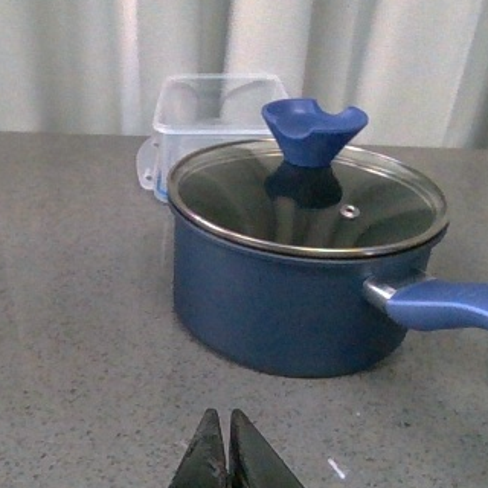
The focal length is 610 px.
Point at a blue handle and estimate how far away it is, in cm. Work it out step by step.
Position in the image: (311, 136)
Endpoints: (273, 132), (357, 132)
Size in the image = 357 - 273 = 84 px
Real size: about 4.7 cm
Distance = focal length * real size / size in the image = 610 * 4.7 / 84 = 34.1 cm
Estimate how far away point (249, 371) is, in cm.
36.8
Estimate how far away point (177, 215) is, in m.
0.361
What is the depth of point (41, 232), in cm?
52.5
